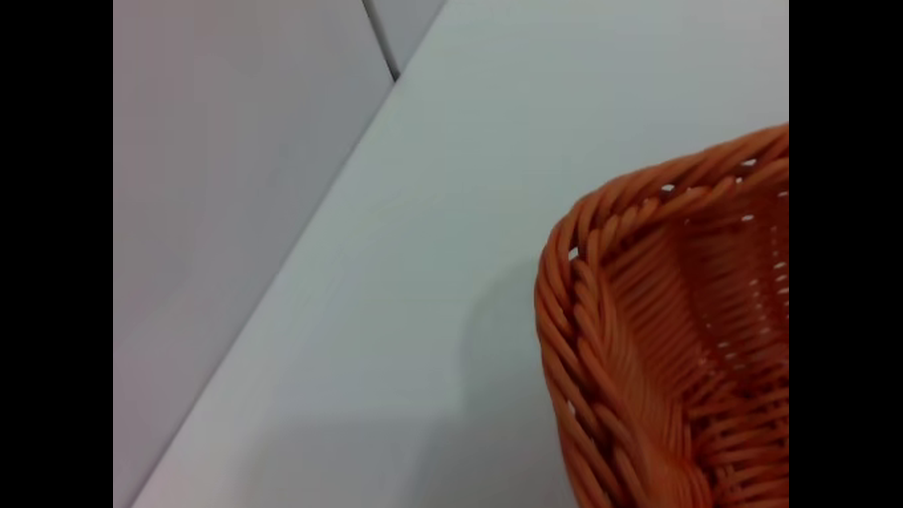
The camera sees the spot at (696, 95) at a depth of 325 millimeters.
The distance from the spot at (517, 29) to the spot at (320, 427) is 191 millimeters.
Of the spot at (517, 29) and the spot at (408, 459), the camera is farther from the spot at (517, 29).
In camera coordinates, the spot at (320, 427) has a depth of 298 millimeters.
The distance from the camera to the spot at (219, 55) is 240 millimeters.
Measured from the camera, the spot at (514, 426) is 281 millimeters away.
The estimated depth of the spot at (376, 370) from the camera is 303 millimeters.
